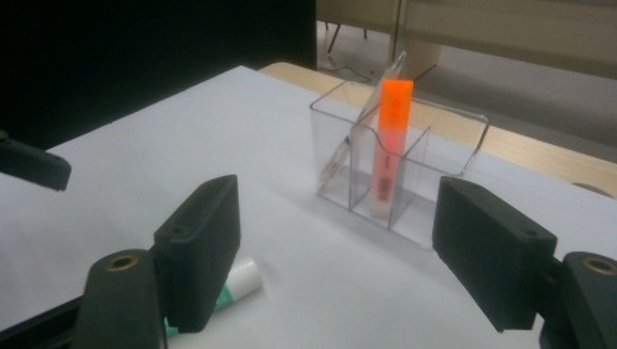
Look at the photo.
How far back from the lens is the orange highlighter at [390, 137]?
26.1 cm
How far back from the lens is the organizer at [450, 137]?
25.1 cm
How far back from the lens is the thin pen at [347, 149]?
26.0 cm
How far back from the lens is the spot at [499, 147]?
40.4 cm
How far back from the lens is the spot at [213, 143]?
40.6 cm
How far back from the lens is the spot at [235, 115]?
45.6 cm
